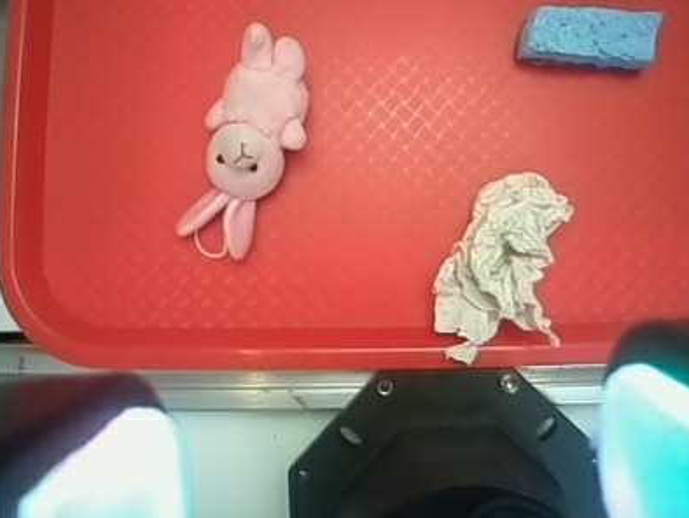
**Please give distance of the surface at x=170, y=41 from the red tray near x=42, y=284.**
Just about 142mm.

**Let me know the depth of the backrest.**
I can't spot any backrest.

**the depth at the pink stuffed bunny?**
I'd say 280mm.

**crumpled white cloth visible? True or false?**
true

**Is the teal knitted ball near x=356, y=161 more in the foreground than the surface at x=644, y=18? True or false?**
No teal knitted ball in view, so I can't say.

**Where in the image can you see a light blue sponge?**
x=591, y=37

